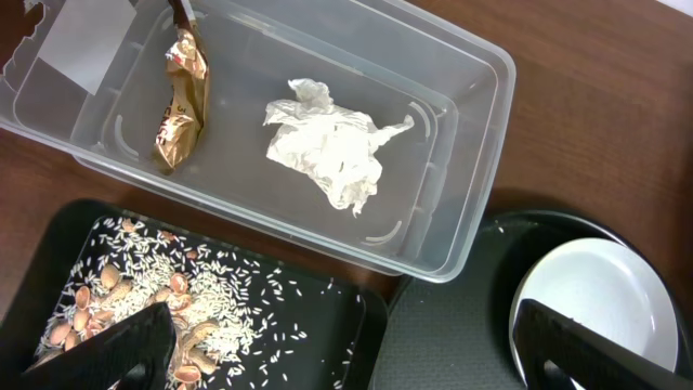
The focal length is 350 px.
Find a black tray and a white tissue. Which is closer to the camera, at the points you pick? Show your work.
Black tray: pixel (340, 313), depth ≈ 32.7 cm
White tissue: pixel (326, 142), depth ≈ 29.7 cm
Comparison: 29.7 < 32.7
Closer: white tissue
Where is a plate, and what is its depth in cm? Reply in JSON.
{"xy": [592, 281], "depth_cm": 37.3}
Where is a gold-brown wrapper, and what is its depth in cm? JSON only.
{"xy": [181, 128], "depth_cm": 28.9}
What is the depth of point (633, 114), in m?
0.421
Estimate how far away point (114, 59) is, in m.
0.297
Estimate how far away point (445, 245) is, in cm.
26.5
